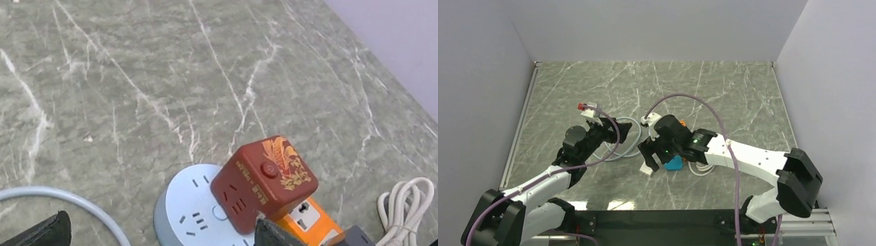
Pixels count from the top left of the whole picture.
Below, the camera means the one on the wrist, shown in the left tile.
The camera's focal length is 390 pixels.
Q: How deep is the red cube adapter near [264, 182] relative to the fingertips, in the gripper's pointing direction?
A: 10.0 cm.
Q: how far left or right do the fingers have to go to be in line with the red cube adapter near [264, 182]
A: Right by 7.0 cm.
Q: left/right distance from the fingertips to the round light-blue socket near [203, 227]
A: Right by 2.6 cm.
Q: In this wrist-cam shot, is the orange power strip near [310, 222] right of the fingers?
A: Yes.
